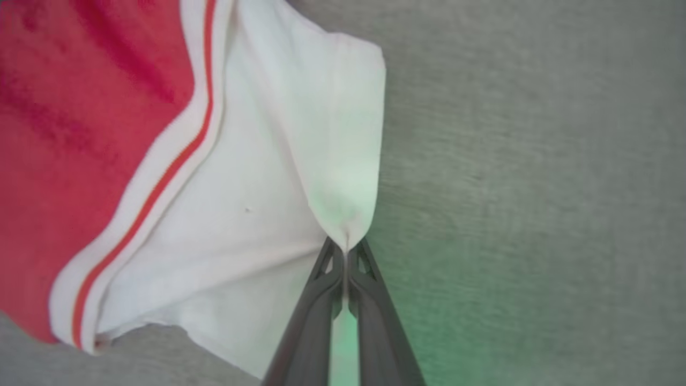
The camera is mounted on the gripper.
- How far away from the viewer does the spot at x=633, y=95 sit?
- About 11.3 cm from the camera.
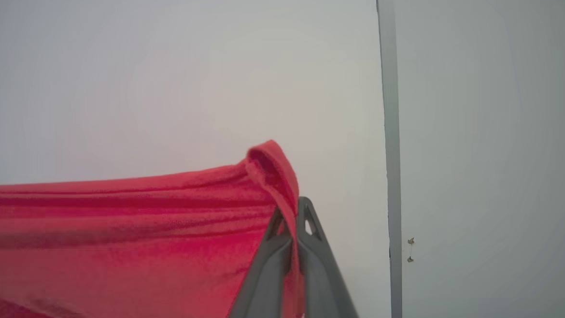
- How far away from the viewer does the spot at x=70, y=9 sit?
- About 37.0 cm from the camera.
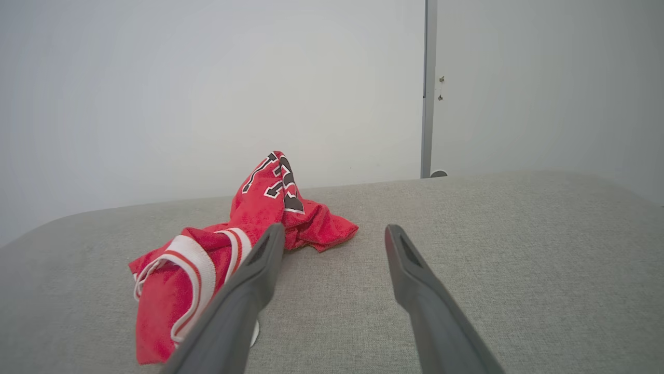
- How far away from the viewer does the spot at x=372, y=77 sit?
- About 51.7 cm from the camera.
